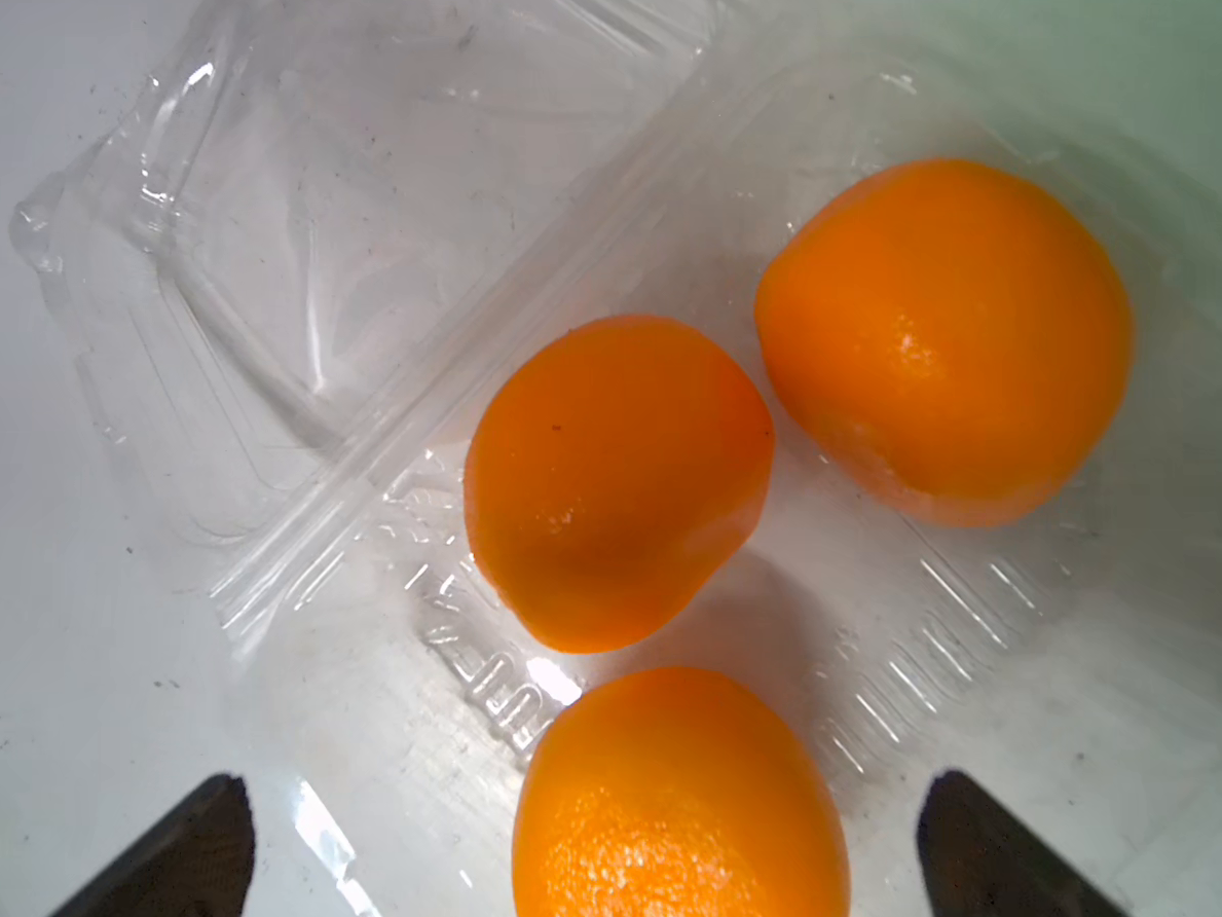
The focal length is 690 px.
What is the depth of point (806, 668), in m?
0.191
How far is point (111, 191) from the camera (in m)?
0.255
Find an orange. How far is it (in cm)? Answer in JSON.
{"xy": [683, 878], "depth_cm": 13.6}
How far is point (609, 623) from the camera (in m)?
0.147
